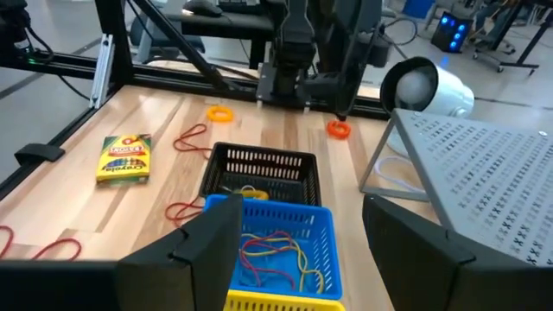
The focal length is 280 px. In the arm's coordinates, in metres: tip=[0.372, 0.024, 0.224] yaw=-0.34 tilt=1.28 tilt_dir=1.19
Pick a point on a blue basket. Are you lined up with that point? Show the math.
Blue basket: at (276, 250)
Going straight down, the gripper lands: below the picture
Offset right in the picture ~ 0.021 m
Offset up in the picture ~ 0.130 m
Picture right, in the arm's axes = (cos(yaw), sin(yaw)) = (cos(-0.34), sin(-0.34)) = (0.943, -0.333)
Picture up, in the arm's axes = (-sin(yaw), cos(yaw)) = (0.333, 0.943)
Move = offset right * picture right + offset up * picture up = 0.021 * (0.943, -0.333) + 0.130 * (0.333, 0.943) = (0.063, 0.116) m
Goal = tip + move = (0.372, 0.024) + (0.063, 0.116) = (0.435, 0.140) m
Distance to move = sqrt(0.063**2 + 0.116**2) = 0.132 m
Lined up (within 0.02 m)? 0.132 >= 0.02, so no
